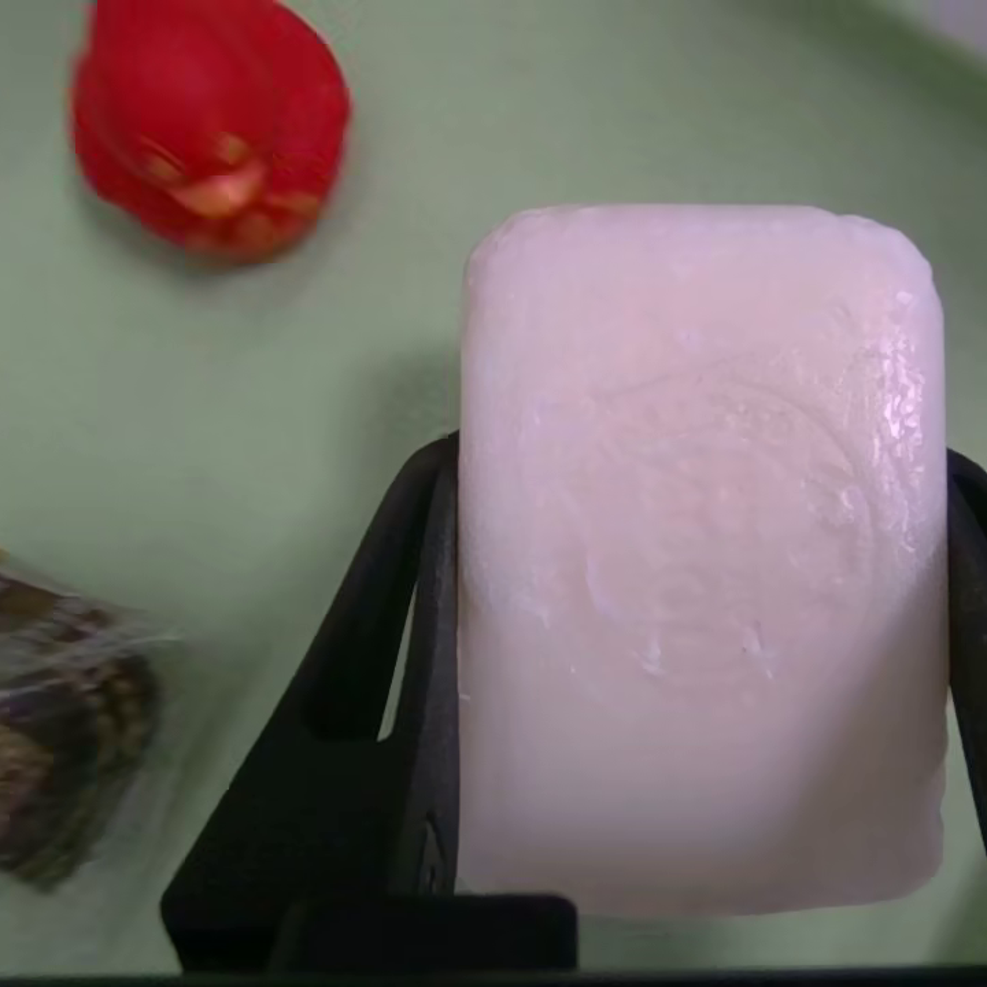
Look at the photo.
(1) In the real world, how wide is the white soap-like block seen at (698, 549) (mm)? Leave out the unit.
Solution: 62
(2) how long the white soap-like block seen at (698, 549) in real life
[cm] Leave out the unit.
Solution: 9.0
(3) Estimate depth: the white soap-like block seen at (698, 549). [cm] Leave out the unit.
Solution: 11.0
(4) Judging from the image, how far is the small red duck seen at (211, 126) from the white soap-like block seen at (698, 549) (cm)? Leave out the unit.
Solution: 9.3
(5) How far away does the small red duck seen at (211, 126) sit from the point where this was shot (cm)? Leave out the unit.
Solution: 12.7
